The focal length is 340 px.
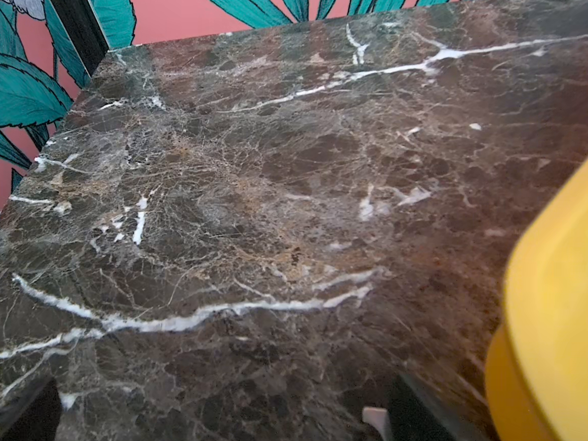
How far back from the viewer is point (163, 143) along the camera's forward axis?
10.56 inches

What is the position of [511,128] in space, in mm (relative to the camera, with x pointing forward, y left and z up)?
(251, -135, 57)

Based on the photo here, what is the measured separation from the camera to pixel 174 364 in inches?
6.66

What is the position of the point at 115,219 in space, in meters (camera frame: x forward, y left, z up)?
(0.224, 0.128, 0.000)

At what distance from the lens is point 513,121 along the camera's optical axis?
25.5cm

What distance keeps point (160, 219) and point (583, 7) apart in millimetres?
375

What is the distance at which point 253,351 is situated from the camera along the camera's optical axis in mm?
173

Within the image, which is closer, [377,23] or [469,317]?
[469,317]

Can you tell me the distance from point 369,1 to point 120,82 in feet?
0.928

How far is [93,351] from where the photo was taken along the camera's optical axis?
0.566ft

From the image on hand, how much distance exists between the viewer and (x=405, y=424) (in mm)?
99

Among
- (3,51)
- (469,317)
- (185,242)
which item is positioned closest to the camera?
(469,317)

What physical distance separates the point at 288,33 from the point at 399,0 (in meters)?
0.127

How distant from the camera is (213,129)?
0.274 meters

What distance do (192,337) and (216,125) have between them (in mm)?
166

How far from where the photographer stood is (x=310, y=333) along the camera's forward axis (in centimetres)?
17.8

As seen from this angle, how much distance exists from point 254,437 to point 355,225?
0.117 m

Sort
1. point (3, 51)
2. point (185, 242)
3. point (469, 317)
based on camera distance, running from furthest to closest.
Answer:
point (3, 51)
point (185, 242)
point (469, 317)

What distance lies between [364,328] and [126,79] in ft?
1.064

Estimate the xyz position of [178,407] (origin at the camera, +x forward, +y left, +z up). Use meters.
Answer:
(0.158, 0.055, -0.083)

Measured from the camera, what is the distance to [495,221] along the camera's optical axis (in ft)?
0.694

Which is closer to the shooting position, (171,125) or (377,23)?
(171,125)

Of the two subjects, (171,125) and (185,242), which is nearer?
(185,242)
